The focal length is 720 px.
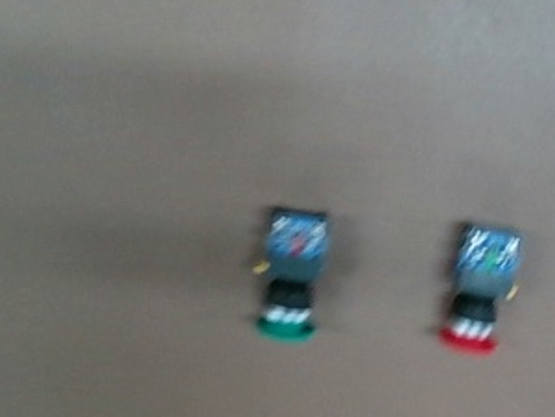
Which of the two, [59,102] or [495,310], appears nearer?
[495,310]

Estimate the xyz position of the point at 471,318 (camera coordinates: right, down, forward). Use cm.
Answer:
(11.7, 6.6, 41.8)

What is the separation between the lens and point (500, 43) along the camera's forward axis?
40.8 centimetres

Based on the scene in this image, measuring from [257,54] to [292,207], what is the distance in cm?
9.1

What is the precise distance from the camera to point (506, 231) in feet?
1.37

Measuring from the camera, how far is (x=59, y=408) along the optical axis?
0.49 m

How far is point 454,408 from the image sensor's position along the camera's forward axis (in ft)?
1.51

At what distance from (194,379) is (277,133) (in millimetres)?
172

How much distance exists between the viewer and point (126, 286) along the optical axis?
0.47 meters

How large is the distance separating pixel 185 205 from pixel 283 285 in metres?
0.08

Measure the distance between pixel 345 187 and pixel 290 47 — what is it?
8.7 cm

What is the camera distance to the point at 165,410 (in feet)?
1.59

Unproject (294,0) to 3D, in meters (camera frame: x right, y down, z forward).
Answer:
(0.011, -0.116, 0.419)

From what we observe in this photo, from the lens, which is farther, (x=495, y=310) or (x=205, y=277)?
(x=205, y=277)

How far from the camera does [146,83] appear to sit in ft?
1.44

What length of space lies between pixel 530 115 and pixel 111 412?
0.33m

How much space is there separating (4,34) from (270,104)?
15.5cm

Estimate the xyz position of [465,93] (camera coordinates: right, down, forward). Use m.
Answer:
(0.111, -0.068, 0.417)

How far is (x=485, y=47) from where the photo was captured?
41.0 centimetres

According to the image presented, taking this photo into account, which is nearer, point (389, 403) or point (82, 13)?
point (82, 13)

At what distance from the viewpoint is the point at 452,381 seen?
0.46 metres
